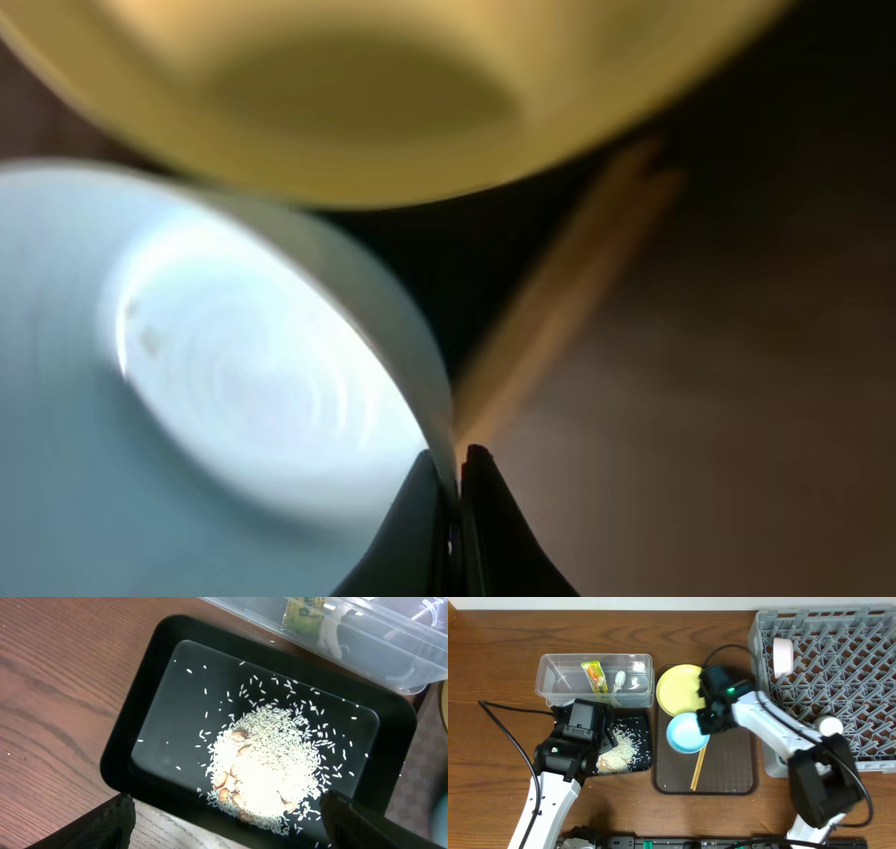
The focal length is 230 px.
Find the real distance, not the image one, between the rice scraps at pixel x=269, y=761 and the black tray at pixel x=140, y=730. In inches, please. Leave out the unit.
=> 6.0
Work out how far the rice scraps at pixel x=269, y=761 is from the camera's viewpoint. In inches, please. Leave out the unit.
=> 9.9
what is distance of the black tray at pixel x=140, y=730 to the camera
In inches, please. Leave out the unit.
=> 10.3
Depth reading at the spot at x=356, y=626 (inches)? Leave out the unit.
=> 7.2
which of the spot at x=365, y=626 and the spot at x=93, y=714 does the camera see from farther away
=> spot at x=93, y=714
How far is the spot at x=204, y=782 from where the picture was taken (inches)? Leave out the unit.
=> 10.0
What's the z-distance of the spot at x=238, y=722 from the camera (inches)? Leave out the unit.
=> 10.1
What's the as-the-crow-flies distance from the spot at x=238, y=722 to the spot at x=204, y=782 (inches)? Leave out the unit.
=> 3.0
